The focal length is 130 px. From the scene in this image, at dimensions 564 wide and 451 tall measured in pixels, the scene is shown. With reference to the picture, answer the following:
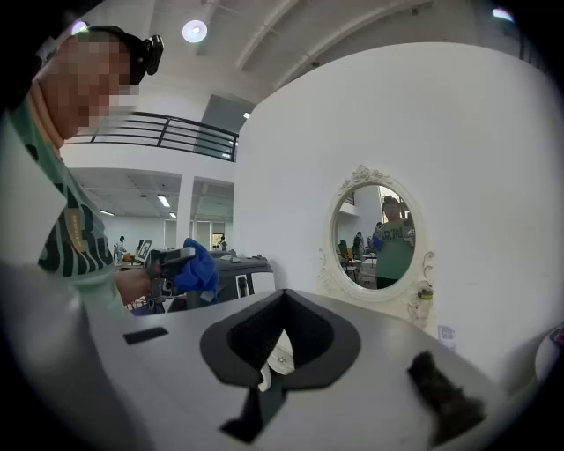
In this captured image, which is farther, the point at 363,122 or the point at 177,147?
the point at 177,147

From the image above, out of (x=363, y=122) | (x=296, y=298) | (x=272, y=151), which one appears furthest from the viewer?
(x=272, y=151)

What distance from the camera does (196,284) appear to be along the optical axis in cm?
24.2

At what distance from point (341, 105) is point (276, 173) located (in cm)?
83.4

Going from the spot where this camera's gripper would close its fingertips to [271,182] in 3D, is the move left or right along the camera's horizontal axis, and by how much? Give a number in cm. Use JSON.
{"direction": "left", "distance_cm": 11.8}

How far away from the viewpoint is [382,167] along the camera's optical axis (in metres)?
0.556

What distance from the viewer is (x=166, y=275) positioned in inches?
9.52

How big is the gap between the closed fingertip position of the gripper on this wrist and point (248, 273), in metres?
0.827

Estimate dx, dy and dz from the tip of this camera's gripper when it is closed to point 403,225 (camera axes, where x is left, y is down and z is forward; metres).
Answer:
(-0.574, -0.046, 0.401)

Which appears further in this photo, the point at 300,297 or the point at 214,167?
the point at 214,167

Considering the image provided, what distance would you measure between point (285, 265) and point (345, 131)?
1111mm

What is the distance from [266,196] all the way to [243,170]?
99.4 centimetres

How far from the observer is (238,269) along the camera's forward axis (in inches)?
33.18

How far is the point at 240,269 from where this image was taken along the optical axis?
849mm

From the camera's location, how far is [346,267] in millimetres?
726

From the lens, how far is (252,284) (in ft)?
2.749

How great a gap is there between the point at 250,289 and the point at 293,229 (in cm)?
55.1

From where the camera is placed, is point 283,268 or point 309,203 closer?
point 309,203

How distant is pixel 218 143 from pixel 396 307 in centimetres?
359.7

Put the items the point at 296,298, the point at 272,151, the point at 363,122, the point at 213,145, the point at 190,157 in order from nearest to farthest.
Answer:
the point at 296,298
the point at 363,122
the point at 272,151
the point at 190,157
the point at 213,145

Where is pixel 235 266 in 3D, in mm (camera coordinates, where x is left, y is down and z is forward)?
(327, 292, 854)

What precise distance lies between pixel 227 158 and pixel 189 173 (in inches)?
36.07

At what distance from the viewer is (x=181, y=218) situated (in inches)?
67.85

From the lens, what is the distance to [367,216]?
2.161 ft

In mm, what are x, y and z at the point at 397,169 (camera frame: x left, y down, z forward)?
(-546, -261, 502)

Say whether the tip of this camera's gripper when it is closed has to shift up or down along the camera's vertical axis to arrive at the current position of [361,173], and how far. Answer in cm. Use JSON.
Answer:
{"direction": "up", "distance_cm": 31.3}

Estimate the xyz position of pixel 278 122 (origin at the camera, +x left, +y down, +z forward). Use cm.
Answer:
(5.8, -120.2, 136.4)
